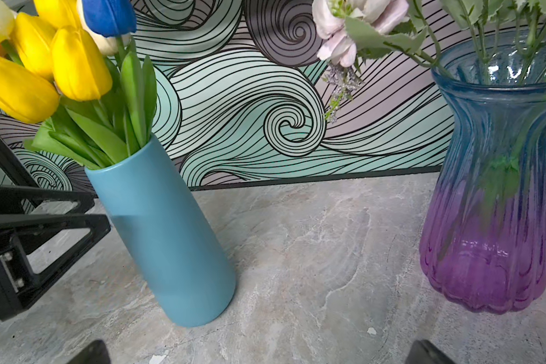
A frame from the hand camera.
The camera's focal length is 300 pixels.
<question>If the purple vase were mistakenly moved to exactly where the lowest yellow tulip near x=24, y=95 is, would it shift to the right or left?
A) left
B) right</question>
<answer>A) left</answer>
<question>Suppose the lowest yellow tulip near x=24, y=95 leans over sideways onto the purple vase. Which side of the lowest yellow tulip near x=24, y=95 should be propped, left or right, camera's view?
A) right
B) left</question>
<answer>A) right</answer>
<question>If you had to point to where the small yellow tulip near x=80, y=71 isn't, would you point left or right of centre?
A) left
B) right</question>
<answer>B) right</answer>
